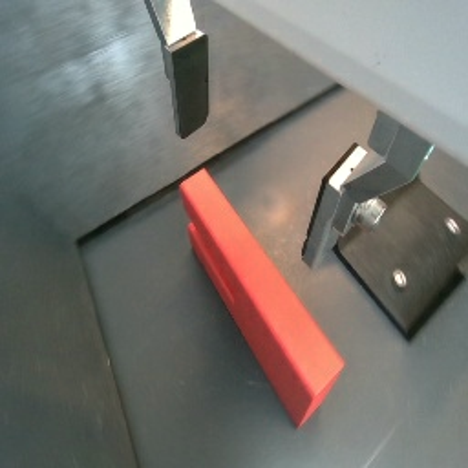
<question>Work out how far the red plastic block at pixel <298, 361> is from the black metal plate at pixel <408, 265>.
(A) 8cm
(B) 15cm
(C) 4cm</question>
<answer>B</answer>
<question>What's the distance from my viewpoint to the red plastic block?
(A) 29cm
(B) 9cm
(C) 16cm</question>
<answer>C</answer>
